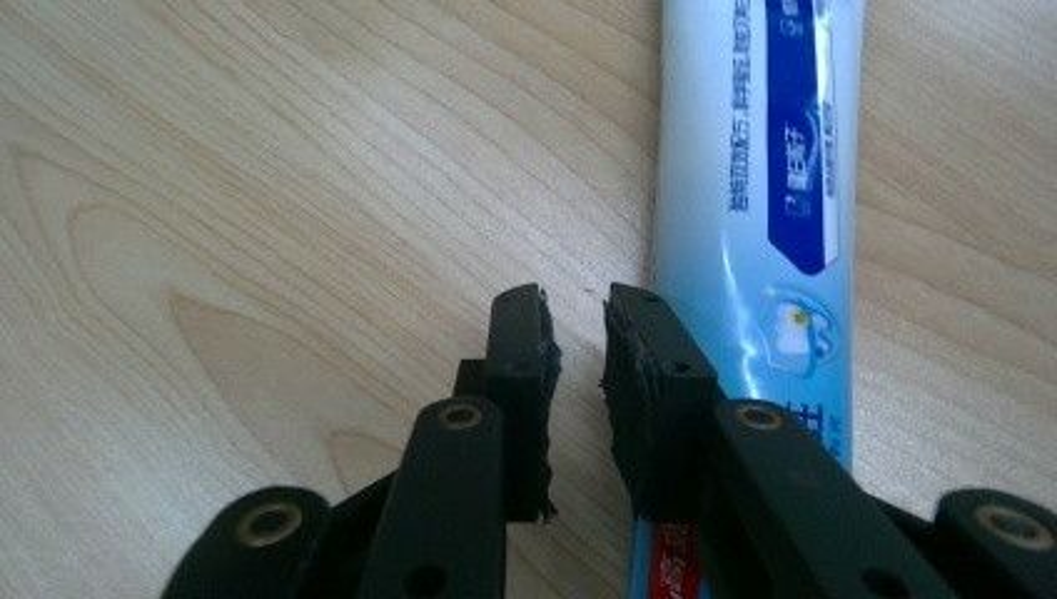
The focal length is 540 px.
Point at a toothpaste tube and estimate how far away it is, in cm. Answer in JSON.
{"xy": [754, 243], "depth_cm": 10.9}
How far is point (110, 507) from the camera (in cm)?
13.0
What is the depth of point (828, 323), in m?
0.106
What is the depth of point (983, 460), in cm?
11.9
